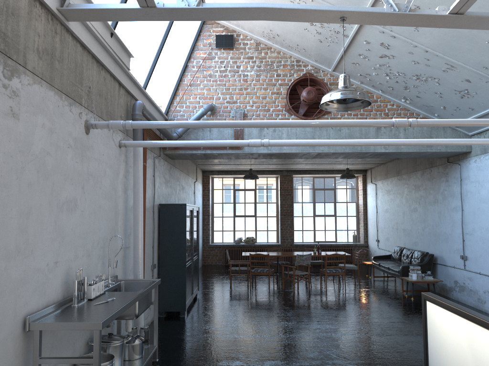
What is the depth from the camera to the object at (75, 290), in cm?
436.5
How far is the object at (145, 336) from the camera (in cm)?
570.1
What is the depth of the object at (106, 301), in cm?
441.9
